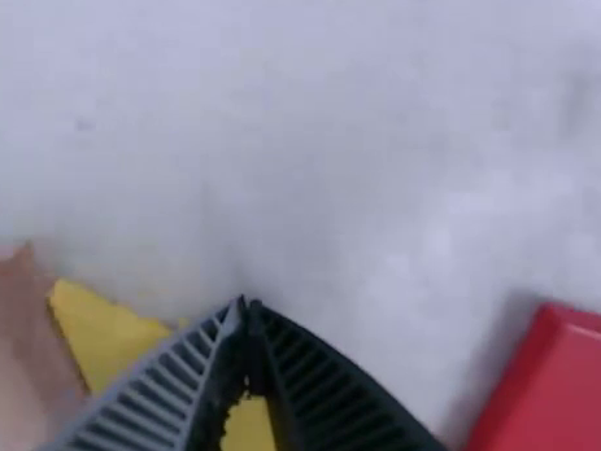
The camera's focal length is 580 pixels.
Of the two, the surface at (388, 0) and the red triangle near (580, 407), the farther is the red triangle near (580, 407).
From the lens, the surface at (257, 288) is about 116 mm away.
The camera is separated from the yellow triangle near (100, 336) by 118 mm.
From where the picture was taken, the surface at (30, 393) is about 123 mm away.
